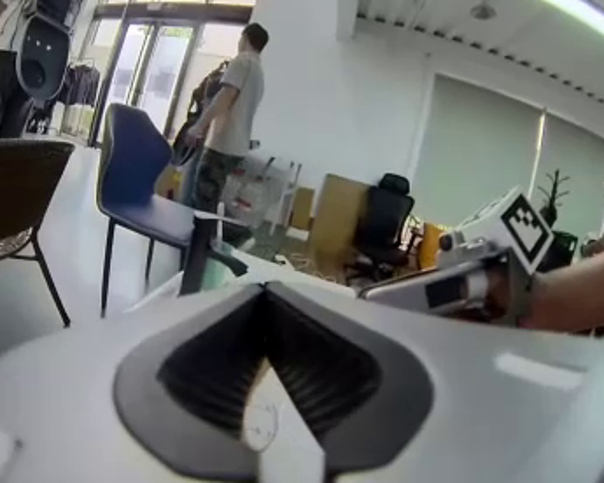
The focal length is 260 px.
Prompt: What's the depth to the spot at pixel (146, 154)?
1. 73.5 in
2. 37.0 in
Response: 2.

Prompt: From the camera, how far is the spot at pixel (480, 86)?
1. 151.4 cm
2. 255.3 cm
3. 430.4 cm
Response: 2.

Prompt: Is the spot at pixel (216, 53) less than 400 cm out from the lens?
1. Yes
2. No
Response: 1.

